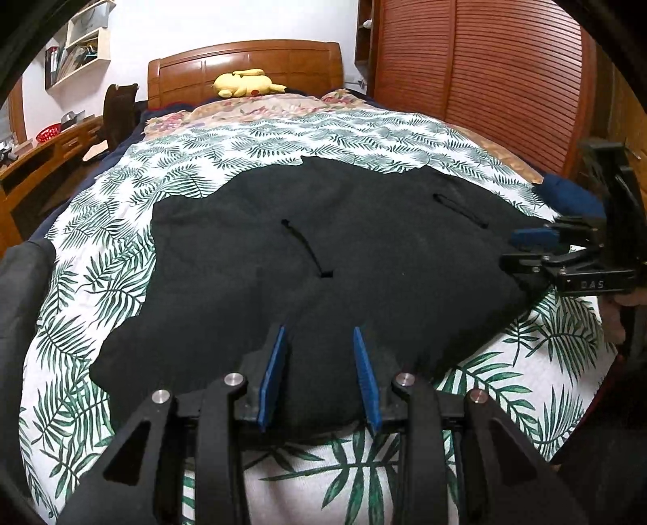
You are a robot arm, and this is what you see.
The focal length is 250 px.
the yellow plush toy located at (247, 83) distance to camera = 119.7 cm
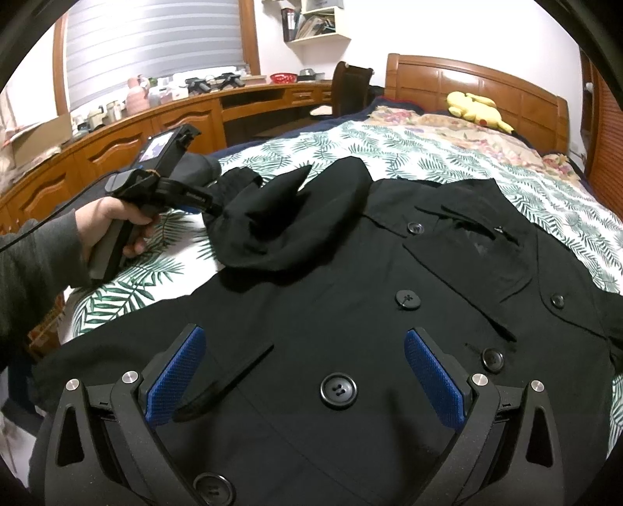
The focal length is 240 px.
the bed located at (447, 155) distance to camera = 55.8 cm
